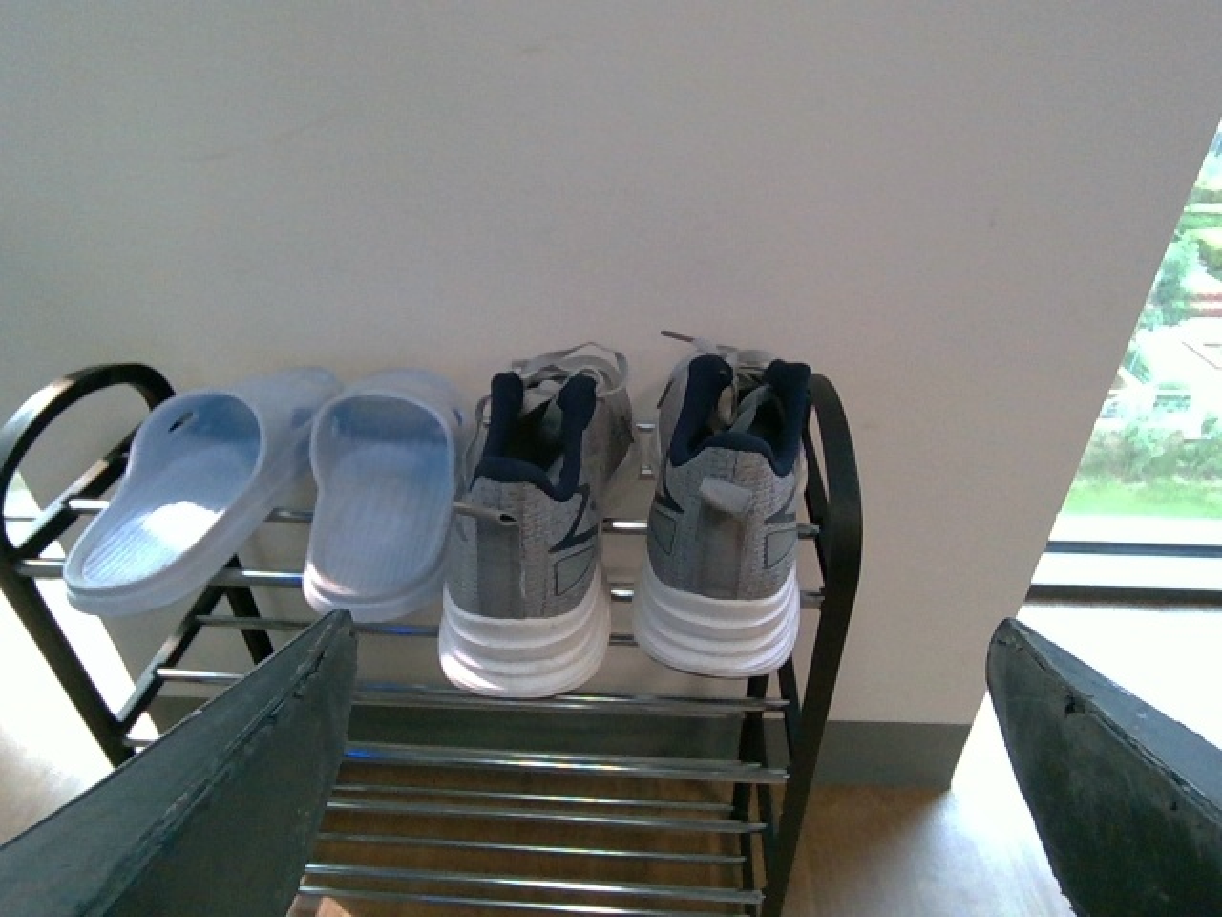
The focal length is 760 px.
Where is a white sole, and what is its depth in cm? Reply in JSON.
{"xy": [722, 639], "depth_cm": 32.9}
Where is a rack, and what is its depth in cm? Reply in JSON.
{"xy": [569, 803], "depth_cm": 79.6}
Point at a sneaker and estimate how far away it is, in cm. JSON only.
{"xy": [524, 602], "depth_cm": 31.2}
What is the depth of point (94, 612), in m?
0.378
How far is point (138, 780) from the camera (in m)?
0.067
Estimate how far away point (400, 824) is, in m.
0.790
